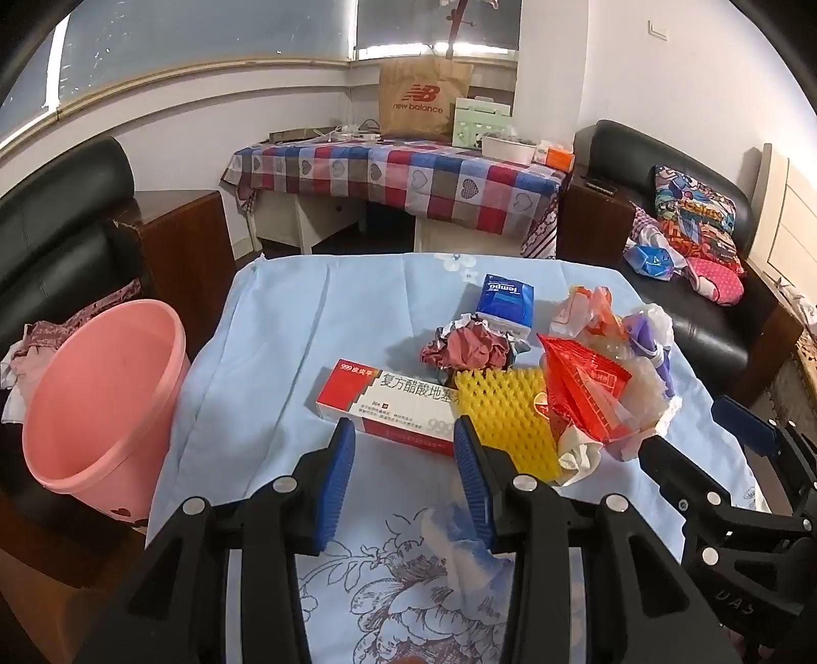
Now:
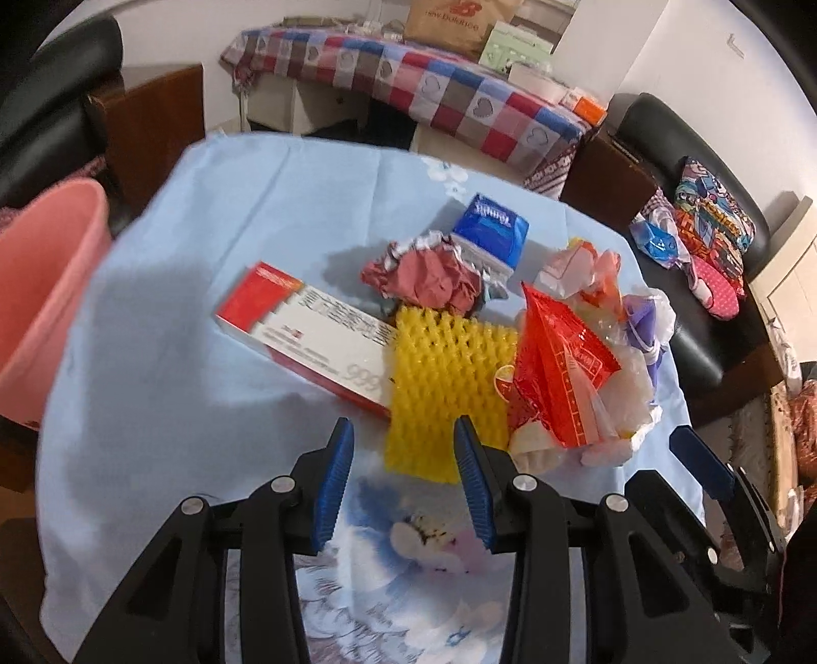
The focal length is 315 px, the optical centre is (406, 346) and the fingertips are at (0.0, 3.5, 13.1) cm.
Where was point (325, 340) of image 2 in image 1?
[406, 406]
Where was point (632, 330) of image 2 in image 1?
[635, 343]
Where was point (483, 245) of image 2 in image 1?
[503, 316]
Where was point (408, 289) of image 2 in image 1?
[458, 359]
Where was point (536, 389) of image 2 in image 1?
[568, 408]
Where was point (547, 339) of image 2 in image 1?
[566, 370]
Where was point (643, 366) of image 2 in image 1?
[651, 369]
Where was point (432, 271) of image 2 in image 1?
[472, 343]
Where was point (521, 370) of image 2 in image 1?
[552, 396]
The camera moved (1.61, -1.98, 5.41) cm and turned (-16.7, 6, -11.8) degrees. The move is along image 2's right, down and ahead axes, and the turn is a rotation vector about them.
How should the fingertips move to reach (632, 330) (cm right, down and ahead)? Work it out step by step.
Same point in image 1: (635, 343)
Lens distortion: too large to triangulate
Depth: about 19.4 cm
Right of the camera: about 17.1 cm
Down from the camera: about -1.3 cm
Offset = (right, down, depth) - fingertips = (17.1, -1.3, 19.4) - (0.0, 3.5, 13.1) = (17.1, -4.8, 6.3) cm
Would closing now pinch that exact spot? no
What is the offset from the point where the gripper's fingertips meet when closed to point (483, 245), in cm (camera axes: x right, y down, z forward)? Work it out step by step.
Same point in image 1: (503, 316)
Lens distortion: small
With the camera's turn undone = (503, 316) rotated by (16.7, -6, 11.8) degrees = (487, 239)
Shift in y = 239 - 245 = -6 px, too small to triangulate
Depth: about 20.8 cm
Right of the camera: about 5.4 cm
Down from the camera: about -7.1 cm
Offset = (right, down, depth) - fingertips = (5.4, -7.1, 20.8) - (0.0, 3.5, 13.1) = (5.4, -10.6, 7.7) cm
Would closing now pinch that exact spot? no
